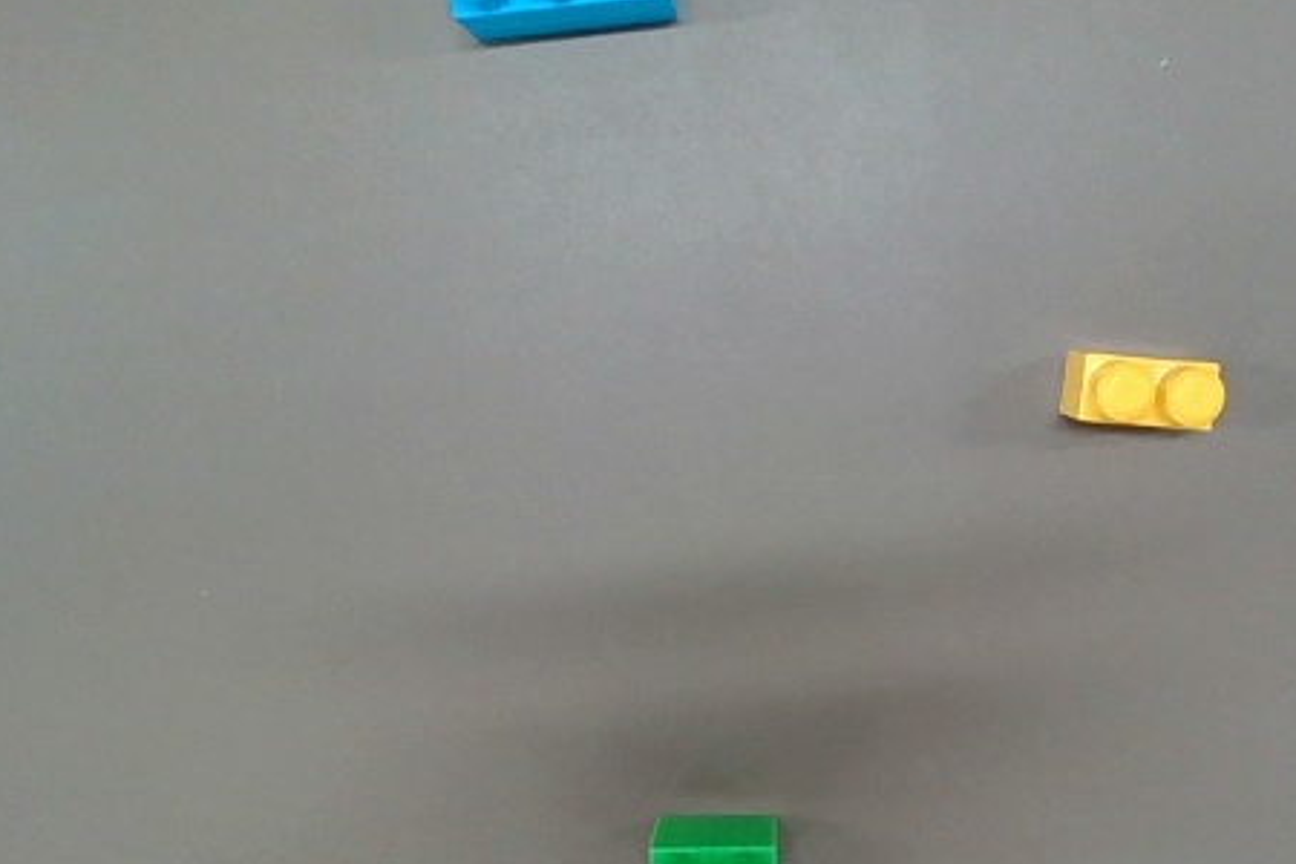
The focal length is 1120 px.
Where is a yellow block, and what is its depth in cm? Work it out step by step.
Position in the image: (1118, 390)
Edge pixels: (1062, 385), (1226, 399)
Apparent span = √((1226 − 1062)² + (399 − 385)²) = 165 px
Actual span ≈ 7.3 cm
Distance = focal length × actual span / apparent span = 1120 × 7.3 / 165 = 49.6 cm
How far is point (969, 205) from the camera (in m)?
0.528
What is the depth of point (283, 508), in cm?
55.2
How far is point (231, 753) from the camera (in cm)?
57.6
